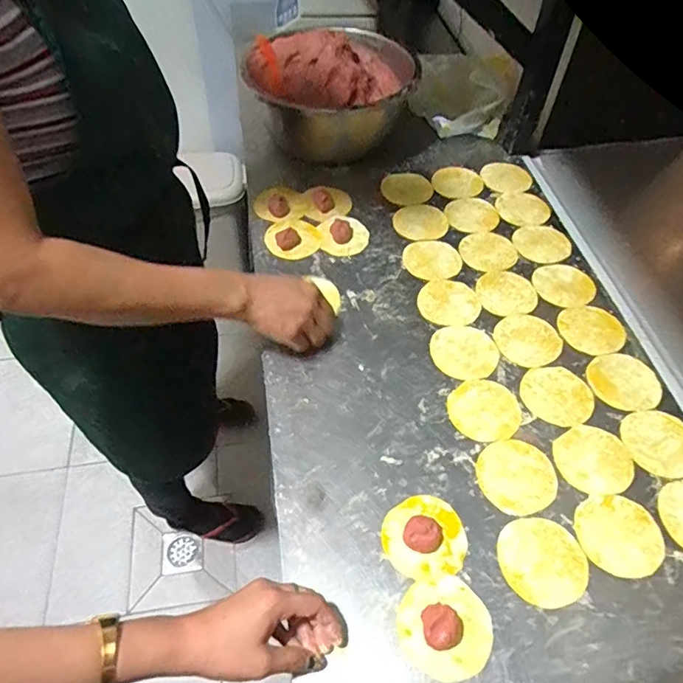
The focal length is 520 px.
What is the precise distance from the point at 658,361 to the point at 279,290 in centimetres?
48.6

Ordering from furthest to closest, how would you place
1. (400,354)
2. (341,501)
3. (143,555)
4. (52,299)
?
(143,555) → (400,354) → (341,501) → (52,299)

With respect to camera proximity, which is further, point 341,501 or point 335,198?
point 335,198

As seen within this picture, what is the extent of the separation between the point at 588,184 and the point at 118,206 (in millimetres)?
790

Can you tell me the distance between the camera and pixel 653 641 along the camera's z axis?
0.467 m

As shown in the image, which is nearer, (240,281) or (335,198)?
(240,281)

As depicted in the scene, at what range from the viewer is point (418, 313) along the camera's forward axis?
69.2cm

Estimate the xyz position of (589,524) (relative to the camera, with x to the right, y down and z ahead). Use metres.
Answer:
(0.253, 0.186, 0.530)

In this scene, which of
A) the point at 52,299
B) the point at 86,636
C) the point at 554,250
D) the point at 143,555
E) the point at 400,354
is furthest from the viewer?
the point at 143,555

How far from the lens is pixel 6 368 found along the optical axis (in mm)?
1576

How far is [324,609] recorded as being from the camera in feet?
1.470

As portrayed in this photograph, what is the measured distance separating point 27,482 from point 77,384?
2.682ft

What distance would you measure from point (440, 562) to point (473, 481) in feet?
0.314

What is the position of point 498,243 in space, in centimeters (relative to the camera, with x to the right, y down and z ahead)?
(23.7, -14.8, 78.3)

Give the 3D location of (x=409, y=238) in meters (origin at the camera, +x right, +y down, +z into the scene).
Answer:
(0.102, -0.154, 0.782)

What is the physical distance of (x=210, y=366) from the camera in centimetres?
101.8

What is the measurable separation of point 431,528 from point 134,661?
0.275 meters

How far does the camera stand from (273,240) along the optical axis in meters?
0.760

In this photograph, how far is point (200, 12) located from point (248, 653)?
51.41 inches

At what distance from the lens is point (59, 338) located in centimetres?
70.6

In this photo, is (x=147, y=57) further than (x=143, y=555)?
No

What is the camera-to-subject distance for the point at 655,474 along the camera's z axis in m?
0.566

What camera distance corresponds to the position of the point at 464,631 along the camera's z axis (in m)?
0.468
